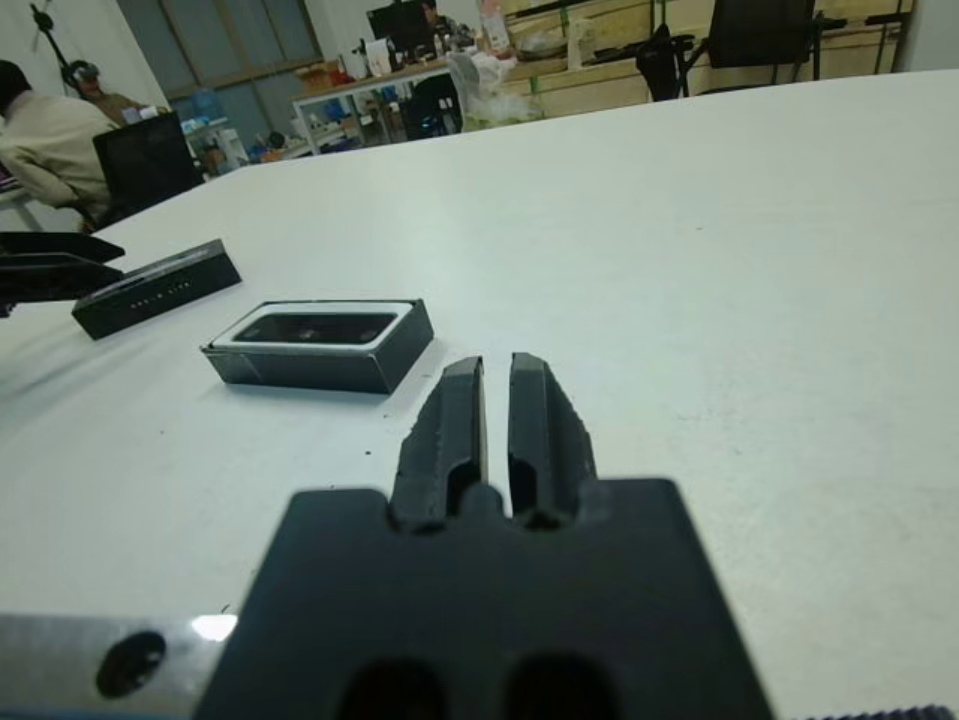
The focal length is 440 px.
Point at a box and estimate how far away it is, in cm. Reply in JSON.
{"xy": [357, 345], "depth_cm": 19.5}
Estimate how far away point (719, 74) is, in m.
2.075
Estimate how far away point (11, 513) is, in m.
0.186
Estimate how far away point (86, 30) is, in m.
2.824
